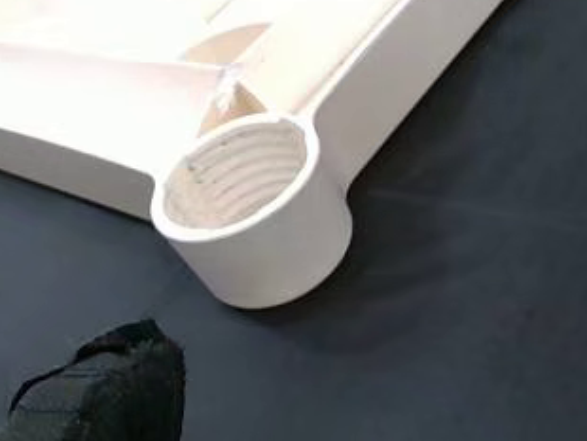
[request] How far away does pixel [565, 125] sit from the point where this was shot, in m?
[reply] The depth is 0.258 metres.
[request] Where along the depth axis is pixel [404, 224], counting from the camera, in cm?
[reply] 25.5 centimetres from the camera.
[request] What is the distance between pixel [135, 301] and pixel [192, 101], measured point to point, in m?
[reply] About 0.079 metres, straight-line.
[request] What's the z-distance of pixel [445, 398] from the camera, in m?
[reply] The camera is 0.200 metres from pixel [445, 398].
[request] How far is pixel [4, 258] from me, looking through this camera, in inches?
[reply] Roughly 13.5 inches from the viewpoint.
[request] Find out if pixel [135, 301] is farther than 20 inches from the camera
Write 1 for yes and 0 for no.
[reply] 0
